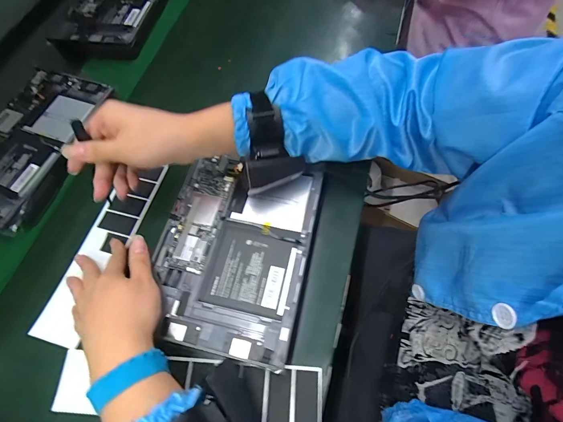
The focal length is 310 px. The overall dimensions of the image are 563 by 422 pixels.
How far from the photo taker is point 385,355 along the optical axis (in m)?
0.426

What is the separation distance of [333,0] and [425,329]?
55.9cm

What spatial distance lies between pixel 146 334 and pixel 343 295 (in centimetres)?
20.1

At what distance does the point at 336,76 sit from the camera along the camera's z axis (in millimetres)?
298

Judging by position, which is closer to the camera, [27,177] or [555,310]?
[555,310]

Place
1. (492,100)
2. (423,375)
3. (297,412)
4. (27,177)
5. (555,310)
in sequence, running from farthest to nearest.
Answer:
(27,177) > (423,375) > (297,412) > (492,100) > (555,310)

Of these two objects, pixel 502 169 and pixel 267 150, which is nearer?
pixel 502 169

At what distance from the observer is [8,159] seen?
0.431 m

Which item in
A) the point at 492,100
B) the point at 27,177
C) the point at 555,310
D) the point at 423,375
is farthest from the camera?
the point at 27,177

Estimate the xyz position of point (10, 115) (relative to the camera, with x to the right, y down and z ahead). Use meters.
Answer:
(-0.415, -0.147, 0.468)

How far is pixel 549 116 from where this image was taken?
20.9 cm

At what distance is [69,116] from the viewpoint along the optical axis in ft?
1.502

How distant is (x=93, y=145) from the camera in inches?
11.55

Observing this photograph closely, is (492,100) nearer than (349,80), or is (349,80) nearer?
(492,100)

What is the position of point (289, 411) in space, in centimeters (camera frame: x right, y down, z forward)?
(0.8, 19.5, 29.8)

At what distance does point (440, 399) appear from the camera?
1.003ft

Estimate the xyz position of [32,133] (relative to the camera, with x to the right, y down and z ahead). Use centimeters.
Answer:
(-36.7, -11.4, 45.0)

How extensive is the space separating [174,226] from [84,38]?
41.5 centimetres

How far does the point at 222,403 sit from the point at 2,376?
246 mm

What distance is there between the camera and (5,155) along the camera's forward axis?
43.6 centimetres

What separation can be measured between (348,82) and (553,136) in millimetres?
169

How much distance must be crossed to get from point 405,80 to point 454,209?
5.72 inches

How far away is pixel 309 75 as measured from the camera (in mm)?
306
